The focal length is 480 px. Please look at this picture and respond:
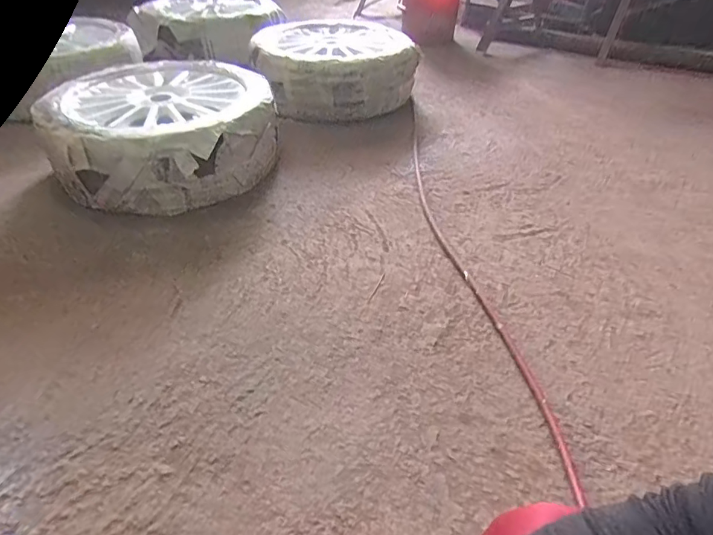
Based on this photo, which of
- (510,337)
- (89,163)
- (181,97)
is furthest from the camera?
(181,97)

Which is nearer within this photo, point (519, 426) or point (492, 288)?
point (519, 426)

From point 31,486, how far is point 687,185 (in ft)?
5.221

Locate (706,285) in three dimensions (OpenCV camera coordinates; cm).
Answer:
(71.4, 3.6, 98.0)

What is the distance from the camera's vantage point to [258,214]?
1170mm

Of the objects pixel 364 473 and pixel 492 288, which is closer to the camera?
pixel 364 473

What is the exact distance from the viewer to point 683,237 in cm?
111.8

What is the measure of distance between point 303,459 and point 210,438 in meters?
0.142

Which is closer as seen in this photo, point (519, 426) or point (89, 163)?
point (519, 426)

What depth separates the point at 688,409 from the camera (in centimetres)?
74.8

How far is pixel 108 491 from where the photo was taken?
63.7 centimetres

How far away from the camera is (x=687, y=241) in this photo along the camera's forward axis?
110.2 centimetres

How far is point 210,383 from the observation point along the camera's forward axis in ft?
2.543

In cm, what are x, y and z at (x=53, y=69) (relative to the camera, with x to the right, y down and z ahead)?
(-100.5, -65.8, 159.4)

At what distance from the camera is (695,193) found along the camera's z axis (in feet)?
4.180

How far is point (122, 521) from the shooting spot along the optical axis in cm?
60.7

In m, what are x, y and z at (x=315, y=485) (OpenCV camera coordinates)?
(-0.055, 0.291, 0.642)

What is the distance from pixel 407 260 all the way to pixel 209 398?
49.6cm

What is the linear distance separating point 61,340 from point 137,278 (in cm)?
18.7

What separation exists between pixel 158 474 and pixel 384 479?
308 millimetres

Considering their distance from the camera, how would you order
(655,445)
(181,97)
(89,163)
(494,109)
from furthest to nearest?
(494,109) → (181,97) → (89,163) → (655,445)

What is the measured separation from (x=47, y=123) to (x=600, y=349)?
1.258 meters

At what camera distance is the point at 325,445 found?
27.11 inches
